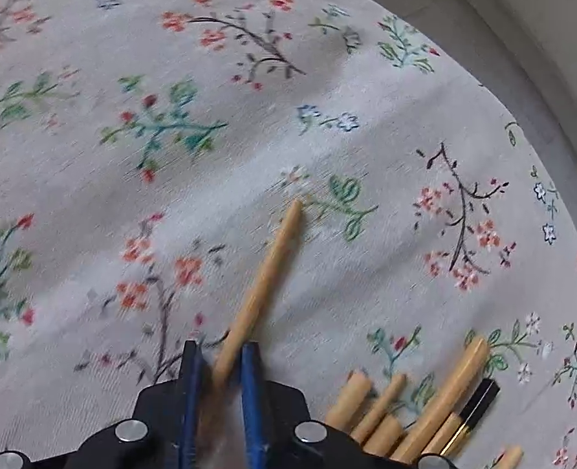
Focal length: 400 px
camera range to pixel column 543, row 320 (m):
0.15
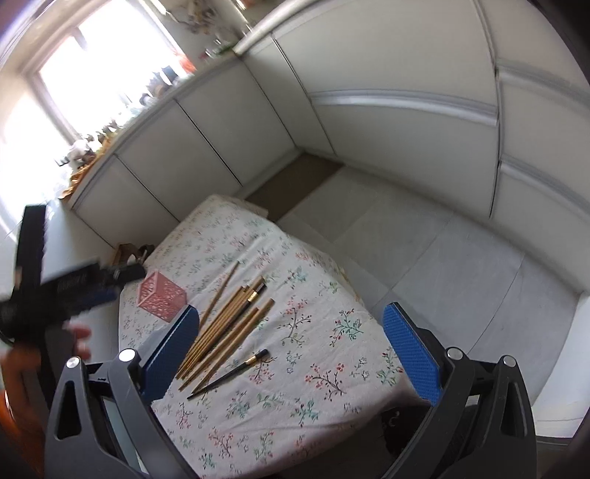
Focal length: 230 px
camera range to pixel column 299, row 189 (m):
1.11
